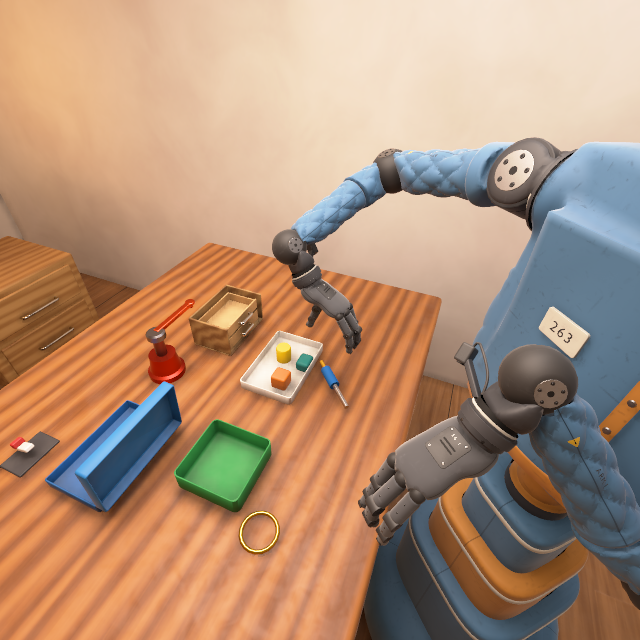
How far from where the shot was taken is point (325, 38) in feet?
4.29

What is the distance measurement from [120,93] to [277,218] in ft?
3.04

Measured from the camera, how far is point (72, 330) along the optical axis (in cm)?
200.8

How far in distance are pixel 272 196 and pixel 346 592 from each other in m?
1.56

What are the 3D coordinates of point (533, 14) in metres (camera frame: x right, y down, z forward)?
(0.619, -0.886, 1.079)

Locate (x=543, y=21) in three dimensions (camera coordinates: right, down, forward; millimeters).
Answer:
(649, -867, 1080)

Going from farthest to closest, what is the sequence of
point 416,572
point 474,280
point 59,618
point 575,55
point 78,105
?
point 78,105 → point 474,280 → point 575,55 → point 416,572 → point 59,618

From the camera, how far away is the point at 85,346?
1.02 m

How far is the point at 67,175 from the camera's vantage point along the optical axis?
2.20 metres

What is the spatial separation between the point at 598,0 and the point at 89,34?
1917 millimetres

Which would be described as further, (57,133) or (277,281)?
(57,133)

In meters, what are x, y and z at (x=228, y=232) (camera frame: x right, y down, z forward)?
(-0.488, -0.467, 1.983)

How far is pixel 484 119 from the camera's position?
4.163 ft

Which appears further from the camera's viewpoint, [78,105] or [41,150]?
[41,150]

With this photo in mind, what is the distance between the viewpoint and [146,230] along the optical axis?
2.21 m

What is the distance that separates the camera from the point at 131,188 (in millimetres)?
2065

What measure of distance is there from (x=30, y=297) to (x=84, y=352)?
1.10 m

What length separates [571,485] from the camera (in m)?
0.39

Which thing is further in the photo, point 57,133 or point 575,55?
point 57,133

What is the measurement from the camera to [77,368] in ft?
3.15

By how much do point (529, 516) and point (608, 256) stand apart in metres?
0.54

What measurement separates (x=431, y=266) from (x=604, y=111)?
0.75m

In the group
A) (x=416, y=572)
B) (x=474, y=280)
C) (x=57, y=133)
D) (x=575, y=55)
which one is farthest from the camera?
(x=57, y=133)
